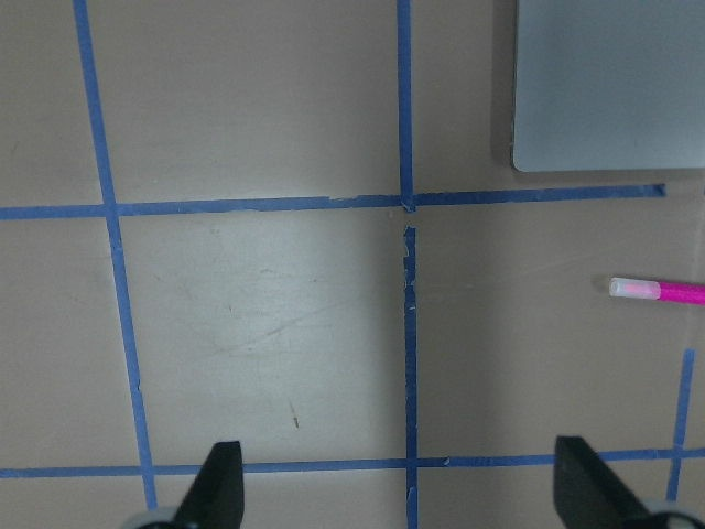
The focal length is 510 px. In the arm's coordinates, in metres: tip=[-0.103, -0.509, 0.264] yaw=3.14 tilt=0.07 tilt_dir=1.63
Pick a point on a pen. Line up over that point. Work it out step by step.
Pen: pixel (657, 291)
Spot straight below the gripper: (370, 275)
Offset right in the image: about 0.234 m
Offset up in the image: about -0.018 m
Image right, in the arm's axes = (cos(yaw), sin(yaw)) = (cos(3.14), sin(3.14)) = (-1.000, 0.002)
Image up, in the arm's axes = (-sin(yaw), cos(yaw)) = (-0.002, -1.000)
Move = offset right * image right + offset up * image up = 0.234 * (-1.000, 0.002) + (-0.018) * (-0.002, -1.000) = (-0.234, 0.018) m
Goal = tip + move = (-0.103, -0.509) + (-0.234, 0.018) = (-0.337, -0.491) m
Length of the move = sqrt((-0.234)^2 + 0.018^2) = 0.235 m
Lined up before moving (within 0.02 m)? 0.235 >= 0.02, so no
